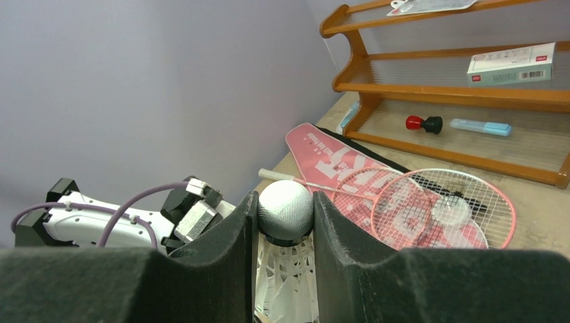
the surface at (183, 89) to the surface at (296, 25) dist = 0.401m
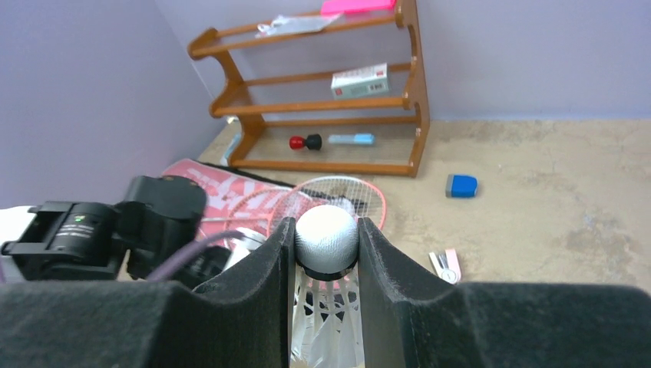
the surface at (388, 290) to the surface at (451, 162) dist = 0.659m
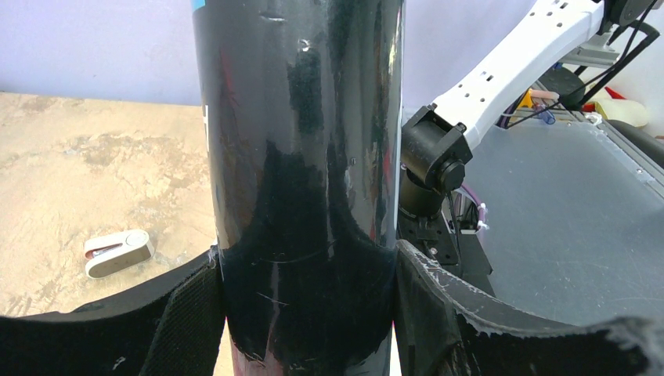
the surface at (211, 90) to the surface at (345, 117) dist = 0.037m
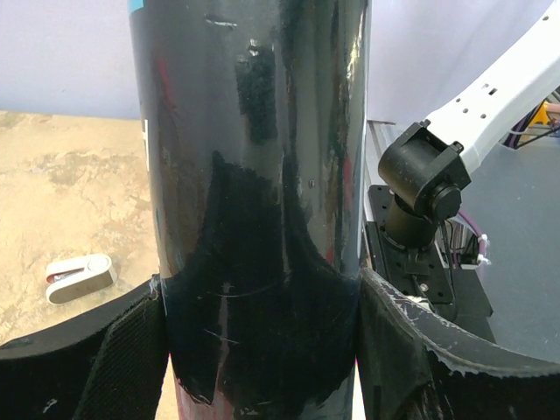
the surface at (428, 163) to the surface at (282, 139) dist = 0.320m
